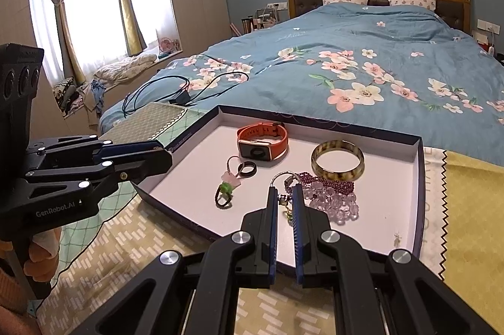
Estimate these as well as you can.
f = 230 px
For the part of the white tray @ x=391, y=187 to be kept by the crop, which half of the frame should be trimmed off, right or left?
=> left
Which way should the gripper drift, right or left, to steer clear of the white tray @ x=391, y=187?
=> left
